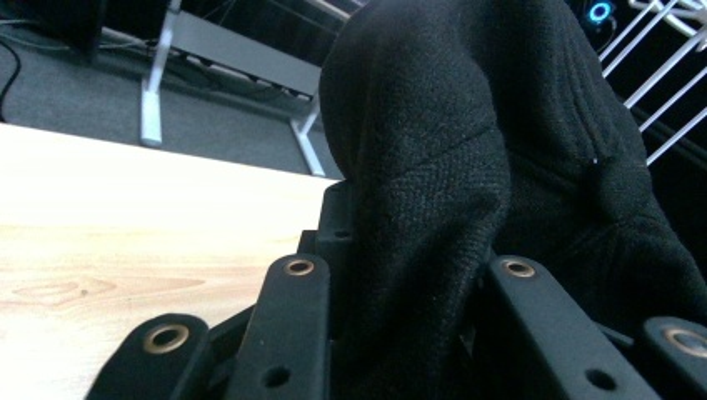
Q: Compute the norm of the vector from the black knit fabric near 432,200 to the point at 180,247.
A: The black knit fabric near 432,200 and the point at 180,247 are 34 cm apart.
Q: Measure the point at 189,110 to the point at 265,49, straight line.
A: distance from the point at 189,110 to the point at 265,49 is roughly 45 cm
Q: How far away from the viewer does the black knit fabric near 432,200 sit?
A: From the viewpoint of this photo, the black knit fabric near 432,200 is 8 cm away.
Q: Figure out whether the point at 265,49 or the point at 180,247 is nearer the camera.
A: Between the point at 180,247 and the point at 265,49, the one that comes first in depth is the point at 180,247.
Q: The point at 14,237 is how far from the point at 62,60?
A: The point at 62,60 and the point at 14,237 are 159 cm apart.
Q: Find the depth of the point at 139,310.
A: Judging by eye, the point at 139,310 is 29 cm from the camera.
